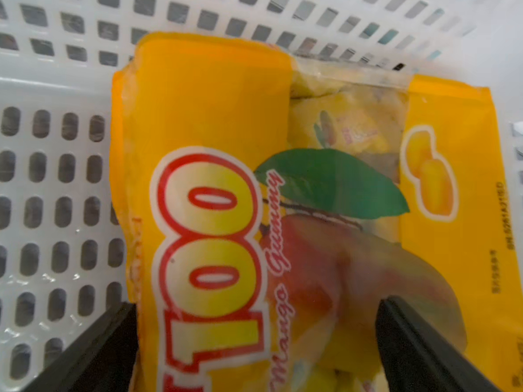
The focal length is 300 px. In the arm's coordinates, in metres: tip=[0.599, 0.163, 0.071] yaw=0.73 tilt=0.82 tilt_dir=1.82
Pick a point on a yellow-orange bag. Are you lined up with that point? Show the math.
Yellow-orange bag: pixel (254, 173)
Going straight down, the gripper lands at: (260, 325)
Offset right in the picture ≈ -0.007 m
Offset up in the picture ≈ 0.044 m
Picture right, in the arm's axes = (cos(yaw), sin(yaw)) = (cos(0.73), sin(0.73)) = (0.745, 0.667)
Picture up, in the arm's axes = (-sin(yaw), cos(yaw)) = (-0.667, 0.745)
Move = offset right × picture right + offset up × picture up = -0.007 × (0.745, 0.667) + 0.044 × (-0.667, 0.745) = (-0.035, 0.028) m
Goal = tip + move = (0.599, 0.163) + (-0.035, 0.028) = (0.564, 0.191) m
Distance to move = √((-0.035)² + 0.028²) = 0.045 m
Lined up (within 0.02 m)? 0.045 ≥ 0.02, so no
